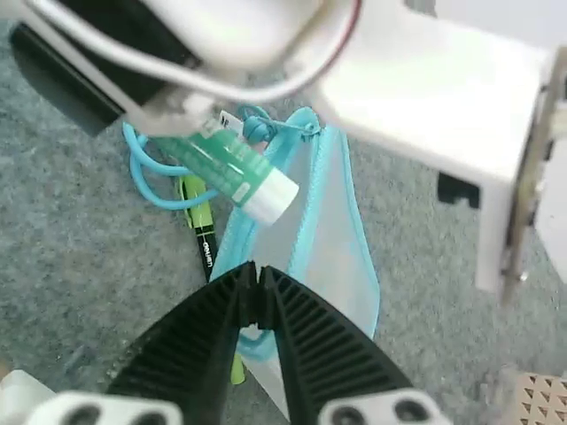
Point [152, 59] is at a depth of 0.064 metres.
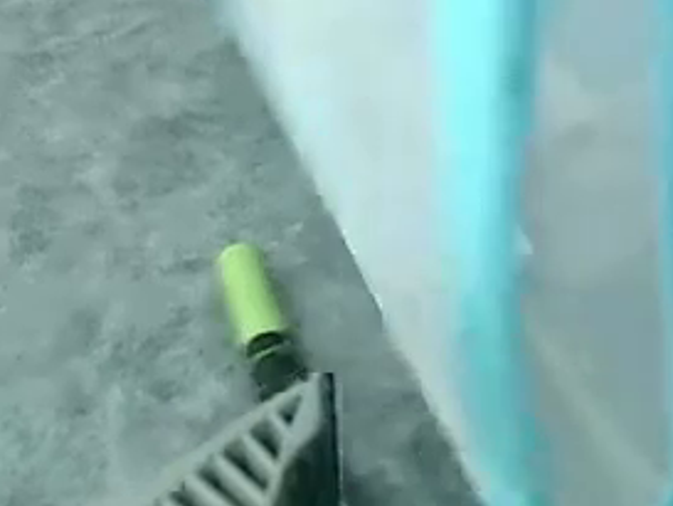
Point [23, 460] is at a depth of 0.219 metres.
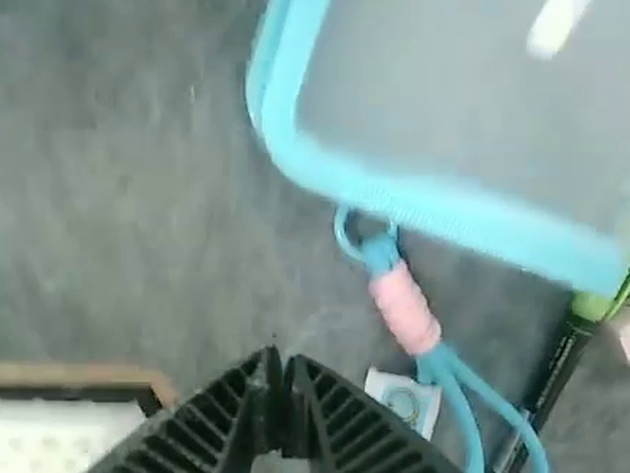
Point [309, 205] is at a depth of 0.207 metres.
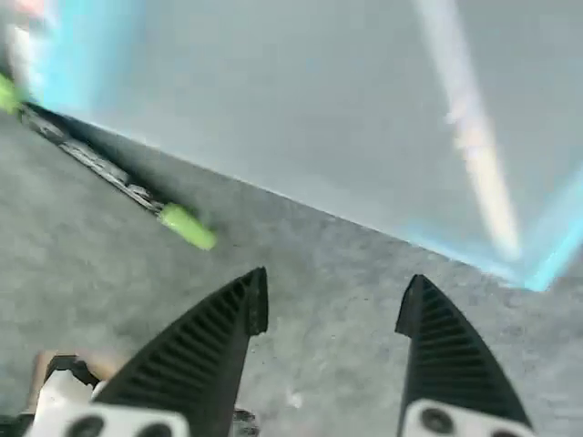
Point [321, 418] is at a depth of 0.238 metres.
